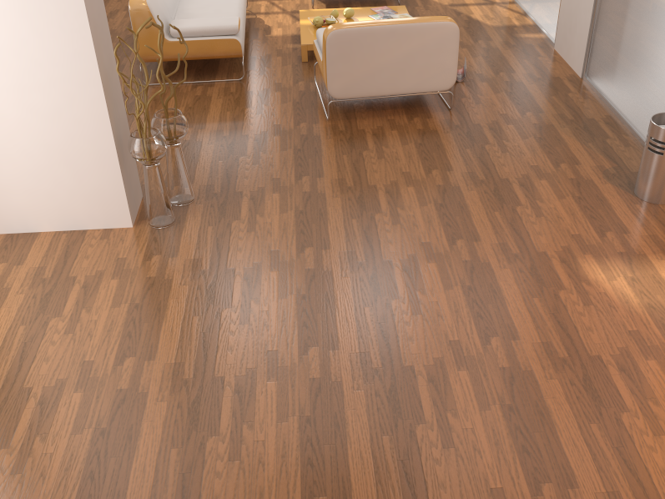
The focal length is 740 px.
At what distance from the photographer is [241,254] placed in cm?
387

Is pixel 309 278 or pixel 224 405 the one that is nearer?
pixel 224 405

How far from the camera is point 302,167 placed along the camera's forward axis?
467 centimetres

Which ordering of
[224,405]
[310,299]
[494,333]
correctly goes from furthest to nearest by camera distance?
[310,299] > [494,333] > [224,405]

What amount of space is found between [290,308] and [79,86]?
4.98ft

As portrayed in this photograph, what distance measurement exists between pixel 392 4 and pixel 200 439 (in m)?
5.90

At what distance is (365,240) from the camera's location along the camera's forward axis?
12.9 ft

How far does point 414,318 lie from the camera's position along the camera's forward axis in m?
3.39

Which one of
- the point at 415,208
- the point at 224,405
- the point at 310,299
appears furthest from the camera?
the point at 415,208

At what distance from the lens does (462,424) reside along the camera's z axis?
2.84 m

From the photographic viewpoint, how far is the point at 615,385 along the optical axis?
2.99m

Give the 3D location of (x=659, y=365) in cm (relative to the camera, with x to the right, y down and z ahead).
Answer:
(137, 48, 309)

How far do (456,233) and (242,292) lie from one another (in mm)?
1210

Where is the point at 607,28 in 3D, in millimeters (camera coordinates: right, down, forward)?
(1955, -1571, 5308)

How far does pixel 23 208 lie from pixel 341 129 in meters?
2.14

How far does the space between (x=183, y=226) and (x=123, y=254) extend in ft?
1.24

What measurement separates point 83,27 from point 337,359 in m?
1.96

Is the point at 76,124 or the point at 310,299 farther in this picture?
the point at 76,124

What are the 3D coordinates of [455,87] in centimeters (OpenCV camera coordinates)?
(94, -125, 572)

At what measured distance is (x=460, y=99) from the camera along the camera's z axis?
551 centimetres

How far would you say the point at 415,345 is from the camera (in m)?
3.23

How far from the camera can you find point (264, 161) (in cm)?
476

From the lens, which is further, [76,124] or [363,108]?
[363,108]
